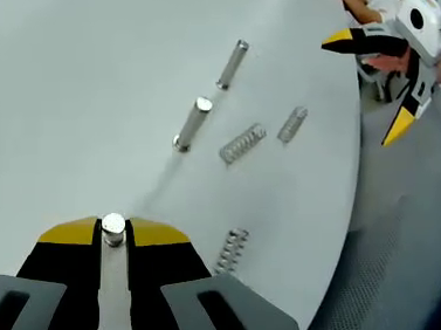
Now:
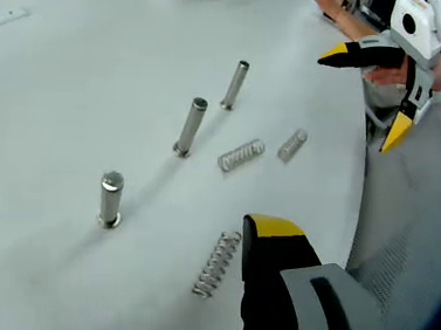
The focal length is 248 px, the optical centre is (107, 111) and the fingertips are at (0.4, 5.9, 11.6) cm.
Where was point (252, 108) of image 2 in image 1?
[248, 85]
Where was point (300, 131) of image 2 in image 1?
[299, 108]
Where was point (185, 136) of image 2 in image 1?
[186, 132]
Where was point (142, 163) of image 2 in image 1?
[143, 161]
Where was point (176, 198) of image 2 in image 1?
[182, 198]
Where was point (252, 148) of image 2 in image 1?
[253, 133]
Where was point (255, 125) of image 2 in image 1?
[253, 106]
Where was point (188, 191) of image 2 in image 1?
[194, 188]
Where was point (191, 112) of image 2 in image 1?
[193, 112]
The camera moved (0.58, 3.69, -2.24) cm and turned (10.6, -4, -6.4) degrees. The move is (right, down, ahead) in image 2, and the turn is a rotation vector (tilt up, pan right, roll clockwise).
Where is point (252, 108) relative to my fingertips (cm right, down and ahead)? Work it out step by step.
In image 1: (248, 85)
Lens distortion: large, but it mostly cancels out here
Without the rotation = (248, 85) rotated by (-10.6, 4, 6.4) degrees = (272, 148)
Shift in y = 148 − 108 = 40 px
Pixels from centre = 148 − 111 = 37 px
Depth = (focal length × move down − pixels from centre × move ahead) ÷ shift = (248 × 3.69 − 37 × (-2.24)) ÷ 40 = (915.12 − (-82.88)) ÷ 40 = 998 ÷ 40 = 24.9 cm
Right of the camera ≈ 16.5 cm
Down from the camera ≈ -0.4 cm
From the fingertips = (right, down, depth) − fingertips = (16.5, -0.4, 24.9) − (0.4, 5.9, 11.6) = (16.1, -6.3, 13.3) cm
If I closed now, would that point be between the fingertips? no
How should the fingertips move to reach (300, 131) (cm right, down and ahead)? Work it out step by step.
In image 1: (299, 108)
Lens distortion: large, but it mostly cancels out here
Without the rotation = (299, 108) rotated by (-10.6, 4, 6.4) degrees = (330, 180)
Shift in y = 180 − 131 = 49 px
Pixels from centre = 180 − 111 = 69 px
Depth = (focal length × move down − pixels from centre × move ahead) ÷ shift = (248 × 3.69 − 69 × (-2.24)) ÷ 49 = (915.12 − (-154.56)) ÷ 49 = 1069.68 ÷ 49 = 21.8 cm
Right of the camera ≈ 21.8 cm
Down from the camera ≈ 2.3 cm
From the fingertips = (right, down, depth) − fingertips = (21.8, 2.3, 21.8) − (0.4, 5.9, 11.6) = (21.4, -3.6, 10.2) cm
If I closed now, would that point be between the fingertips? no
